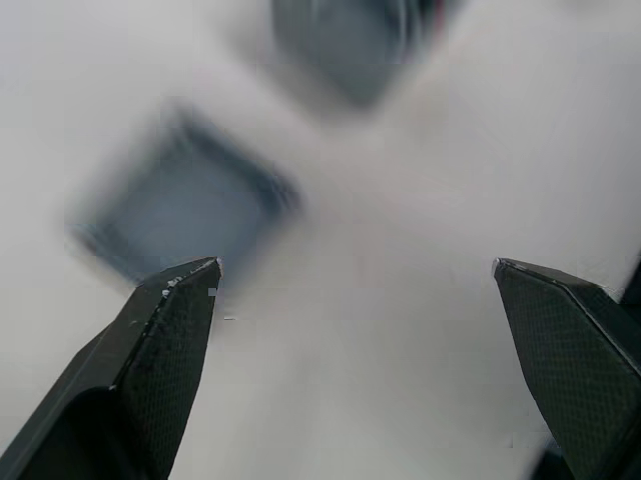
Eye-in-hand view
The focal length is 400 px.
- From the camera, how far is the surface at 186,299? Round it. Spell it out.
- Three inches.
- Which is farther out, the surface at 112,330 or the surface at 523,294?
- The surface at 523,294.
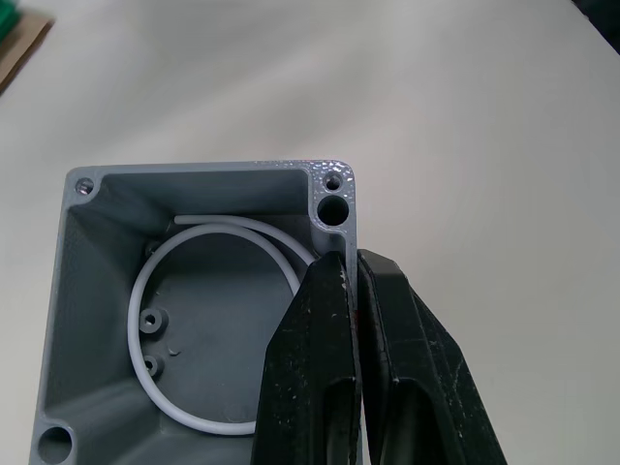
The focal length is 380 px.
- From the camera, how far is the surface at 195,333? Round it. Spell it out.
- Five inches.
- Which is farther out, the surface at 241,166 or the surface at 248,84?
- The surface at 248,84.
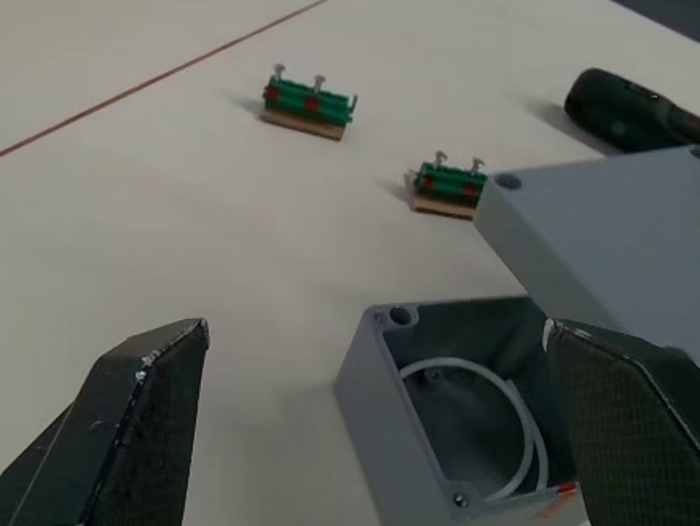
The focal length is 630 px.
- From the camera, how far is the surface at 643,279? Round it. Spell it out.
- Six inches.
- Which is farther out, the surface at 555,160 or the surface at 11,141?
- The surface at 555,160.
